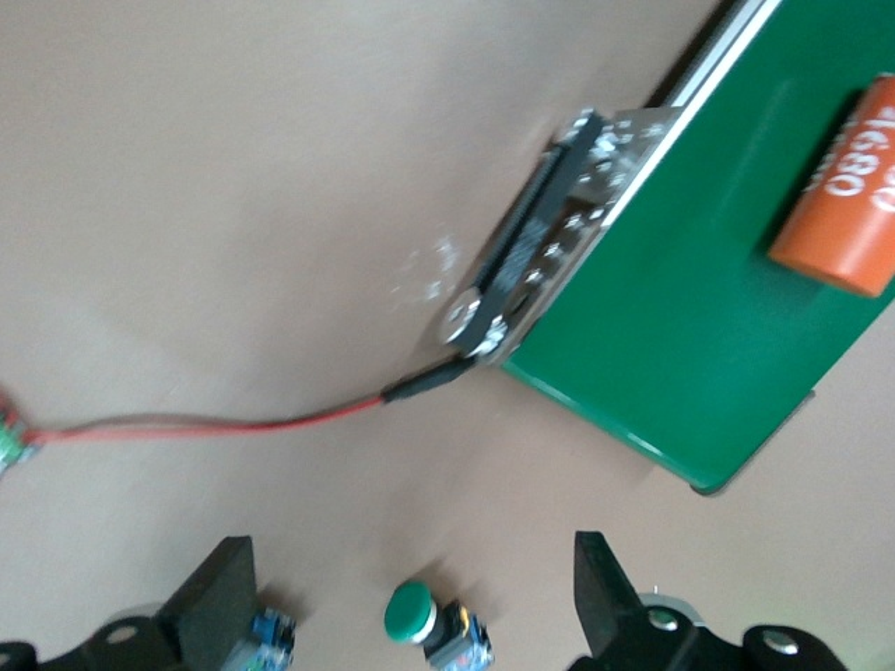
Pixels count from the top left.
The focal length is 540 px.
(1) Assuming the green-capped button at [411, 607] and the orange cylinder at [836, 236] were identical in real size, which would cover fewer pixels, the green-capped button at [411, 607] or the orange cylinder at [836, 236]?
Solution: the green-capped button
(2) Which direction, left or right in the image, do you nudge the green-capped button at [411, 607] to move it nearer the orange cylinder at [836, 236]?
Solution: right
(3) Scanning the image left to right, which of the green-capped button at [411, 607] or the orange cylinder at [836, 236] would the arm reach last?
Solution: the orange cylinder
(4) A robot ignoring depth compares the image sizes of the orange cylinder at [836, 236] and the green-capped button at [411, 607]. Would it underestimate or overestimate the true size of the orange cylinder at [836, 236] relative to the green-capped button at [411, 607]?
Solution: overestimate
